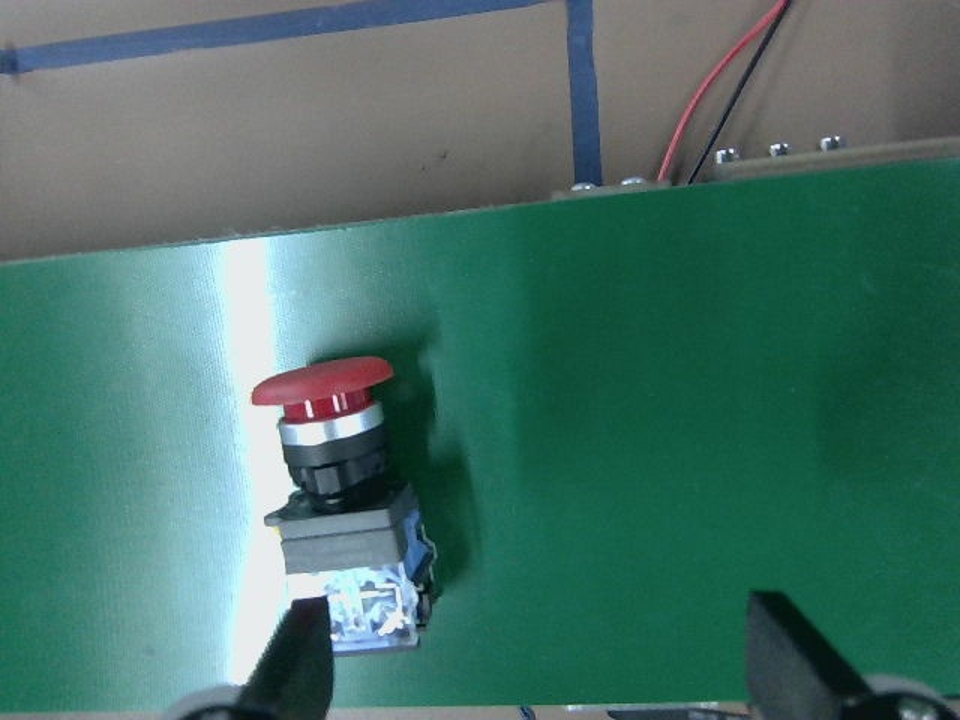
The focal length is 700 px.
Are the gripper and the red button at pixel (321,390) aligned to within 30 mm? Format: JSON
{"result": false}
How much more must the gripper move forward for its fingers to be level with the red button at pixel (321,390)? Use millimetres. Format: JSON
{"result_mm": 31}
